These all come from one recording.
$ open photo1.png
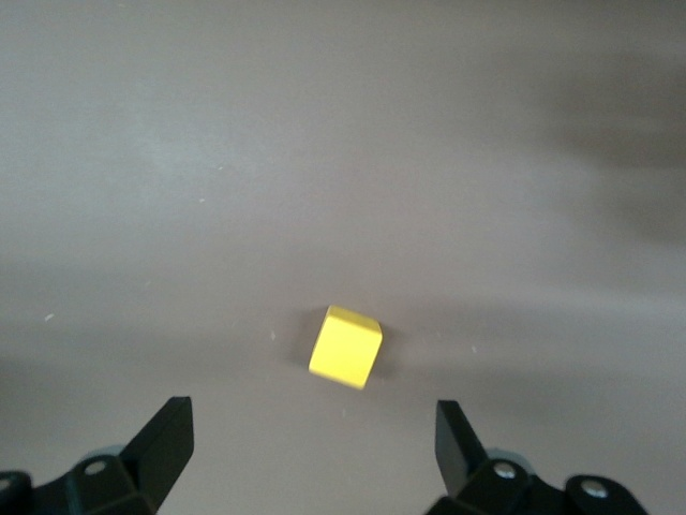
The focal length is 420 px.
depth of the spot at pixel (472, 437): 12.2 centimetres
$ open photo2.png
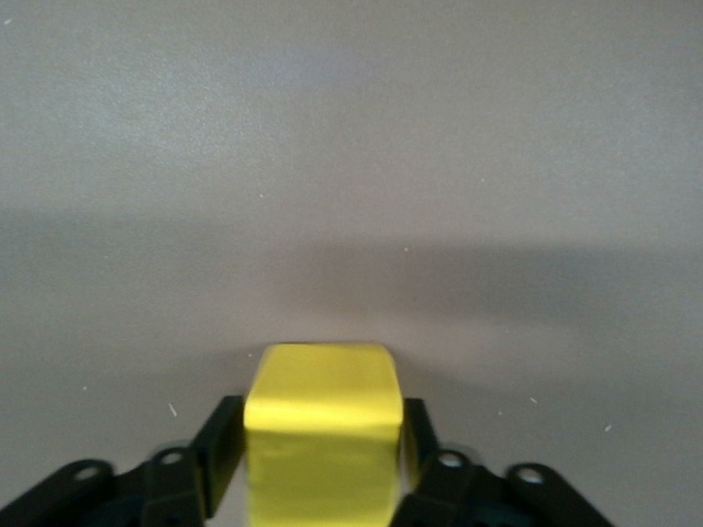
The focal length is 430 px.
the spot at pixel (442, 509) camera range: 8.8 centimetres
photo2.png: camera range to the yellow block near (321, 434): 13.7 centimetres
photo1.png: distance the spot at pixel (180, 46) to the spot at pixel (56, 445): 40.5 centimetres
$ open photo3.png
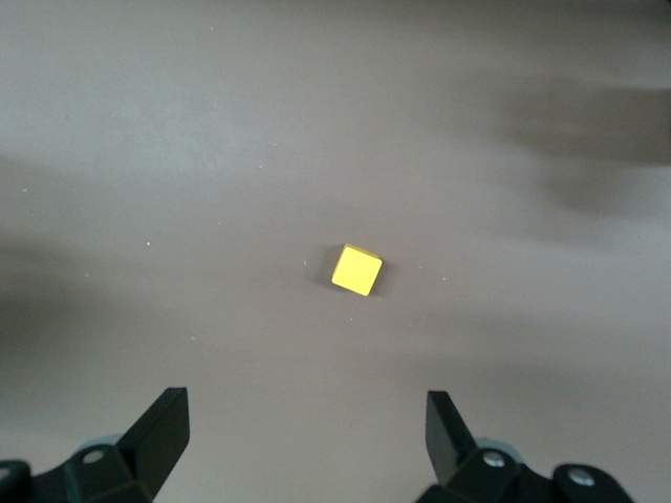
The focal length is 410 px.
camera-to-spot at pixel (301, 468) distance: 59.4 centimetres
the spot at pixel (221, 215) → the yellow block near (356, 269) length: 20.2 centimetres
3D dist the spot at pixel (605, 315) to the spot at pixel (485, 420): 22.0 centimetres
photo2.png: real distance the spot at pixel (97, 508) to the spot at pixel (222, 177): 11.4 centimetres
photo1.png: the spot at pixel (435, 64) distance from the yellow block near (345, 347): 26.1 centimetres
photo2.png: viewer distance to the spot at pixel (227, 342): 17.8 centimetres
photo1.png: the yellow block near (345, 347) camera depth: 34.6 centimetres
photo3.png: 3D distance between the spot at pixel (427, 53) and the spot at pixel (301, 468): 60.5 centimetres
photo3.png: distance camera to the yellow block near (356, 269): 51.0 centimetres
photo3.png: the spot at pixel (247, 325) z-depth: 57.1 centimetres
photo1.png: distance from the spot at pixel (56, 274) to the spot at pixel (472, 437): 41.9 centimetres
